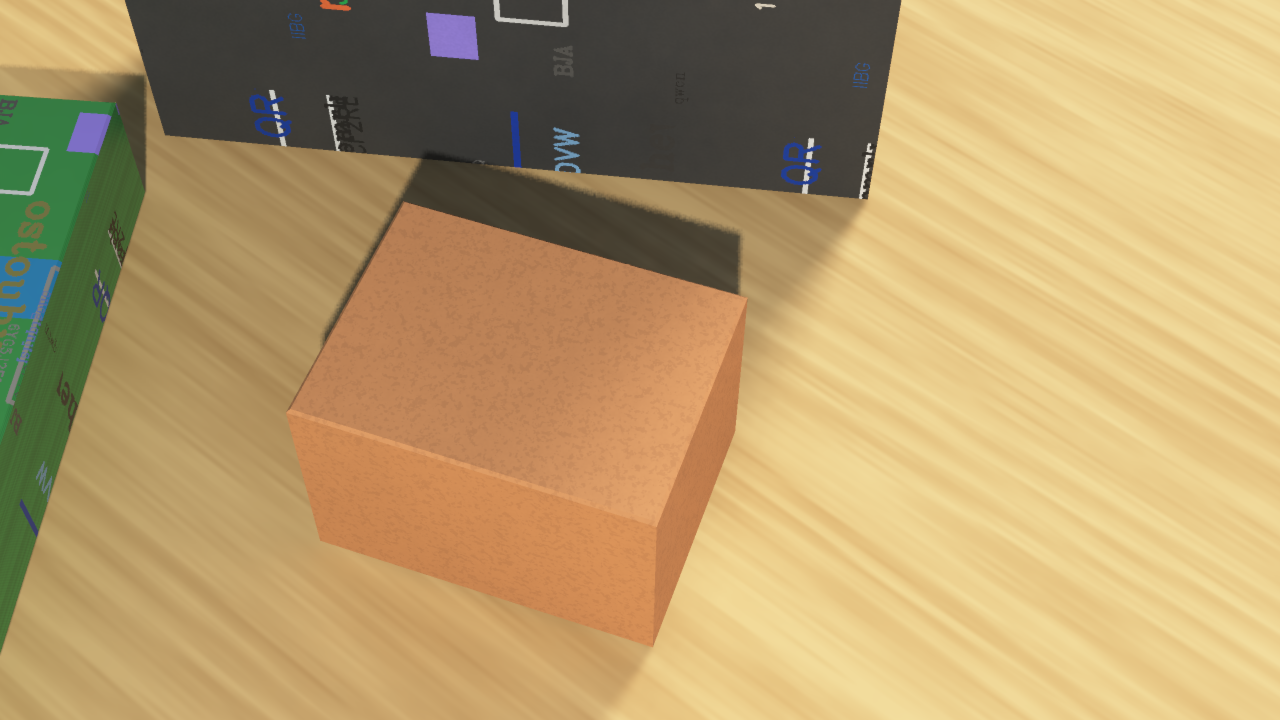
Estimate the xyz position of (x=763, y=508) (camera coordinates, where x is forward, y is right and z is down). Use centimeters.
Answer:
(46.1, 3.1, 3.7)

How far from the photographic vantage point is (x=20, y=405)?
1.433ft

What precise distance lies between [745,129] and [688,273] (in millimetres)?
42

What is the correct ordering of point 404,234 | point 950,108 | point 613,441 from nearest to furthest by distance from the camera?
1. point 613,441
2. point 404,234
3. point 950,108

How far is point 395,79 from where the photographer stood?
50.0 centimetres

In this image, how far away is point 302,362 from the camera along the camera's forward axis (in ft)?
1.59

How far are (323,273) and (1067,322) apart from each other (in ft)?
0.66

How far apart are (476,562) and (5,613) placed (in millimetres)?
113

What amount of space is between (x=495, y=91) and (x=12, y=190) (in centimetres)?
12.8

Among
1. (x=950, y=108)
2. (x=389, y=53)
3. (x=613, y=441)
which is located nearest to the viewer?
(x=613, y=441)

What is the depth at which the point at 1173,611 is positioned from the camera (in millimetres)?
446

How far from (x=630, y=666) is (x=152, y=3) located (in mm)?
216

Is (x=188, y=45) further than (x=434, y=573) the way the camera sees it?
Yes

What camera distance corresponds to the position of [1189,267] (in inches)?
19.95

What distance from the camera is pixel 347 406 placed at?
0.41 m

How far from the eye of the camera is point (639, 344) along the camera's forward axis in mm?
418

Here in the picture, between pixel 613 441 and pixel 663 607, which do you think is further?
pixel 663 607

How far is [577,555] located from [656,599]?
0.073ft

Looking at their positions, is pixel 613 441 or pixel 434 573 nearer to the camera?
pixel 613 441

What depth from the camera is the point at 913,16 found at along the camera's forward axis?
562 millimetres

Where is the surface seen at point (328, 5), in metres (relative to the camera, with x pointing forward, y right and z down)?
(0.480, -0.081, -0.093)

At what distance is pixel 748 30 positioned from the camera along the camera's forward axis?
0.47 metres

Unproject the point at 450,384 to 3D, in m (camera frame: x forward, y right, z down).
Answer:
(0.411, -0.042, 0.005)
